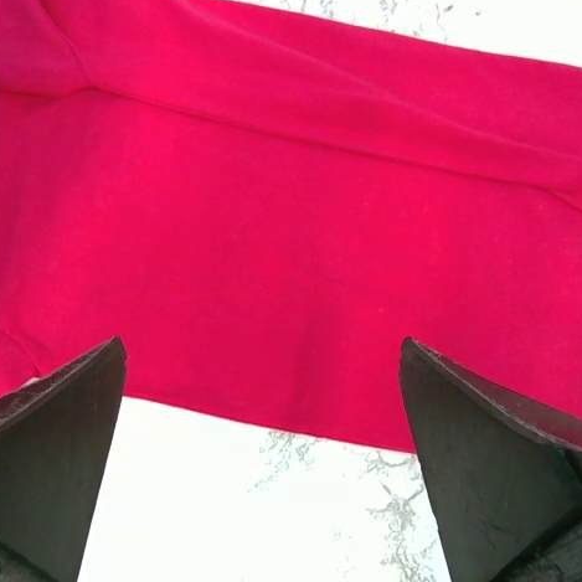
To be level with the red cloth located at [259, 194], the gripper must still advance 21.6 cm.
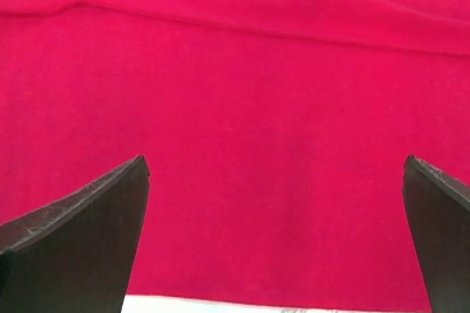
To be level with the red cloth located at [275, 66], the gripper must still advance 19.9 cm.
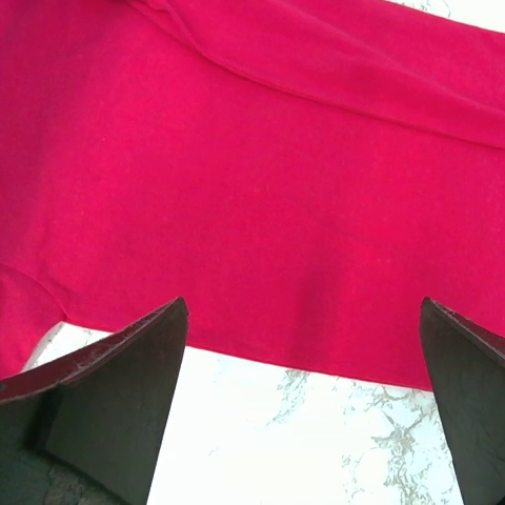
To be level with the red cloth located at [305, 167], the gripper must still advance 19.5 cm.
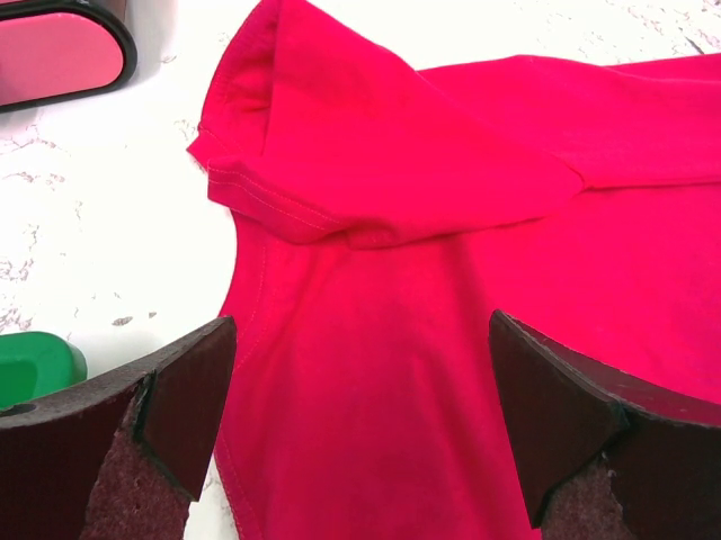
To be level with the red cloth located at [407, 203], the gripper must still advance 9.2 cm.
